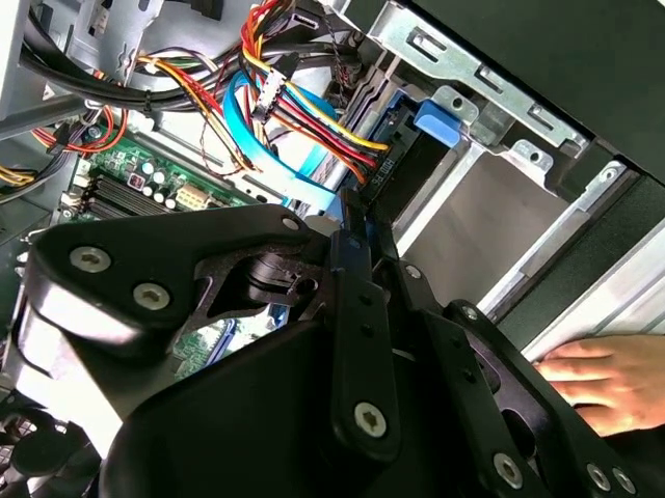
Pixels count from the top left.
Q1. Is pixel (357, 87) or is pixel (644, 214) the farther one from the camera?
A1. pixel (357, 87)

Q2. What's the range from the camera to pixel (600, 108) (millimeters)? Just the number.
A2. 129

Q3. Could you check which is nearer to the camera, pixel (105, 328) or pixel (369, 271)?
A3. pixel (105, 328)

